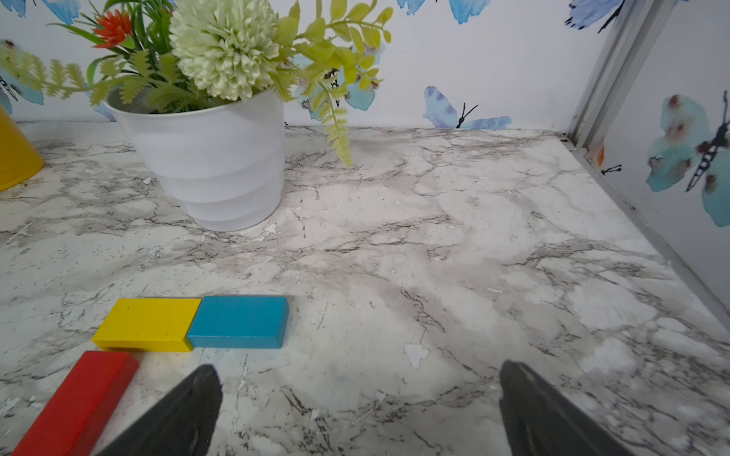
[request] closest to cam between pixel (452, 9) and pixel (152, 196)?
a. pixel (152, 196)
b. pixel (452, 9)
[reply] a
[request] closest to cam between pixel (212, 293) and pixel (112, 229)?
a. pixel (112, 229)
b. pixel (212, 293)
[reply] b
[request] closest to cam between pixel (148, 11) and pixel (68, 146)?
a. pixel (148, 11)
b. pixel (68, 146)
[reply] a
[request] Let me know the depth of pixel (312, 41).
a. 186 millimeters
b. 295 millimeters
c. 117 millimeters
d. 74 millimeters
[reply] a
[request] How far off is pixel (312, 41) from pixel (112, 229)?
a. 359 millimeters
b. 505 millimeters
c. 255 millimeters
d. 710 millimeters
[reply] c
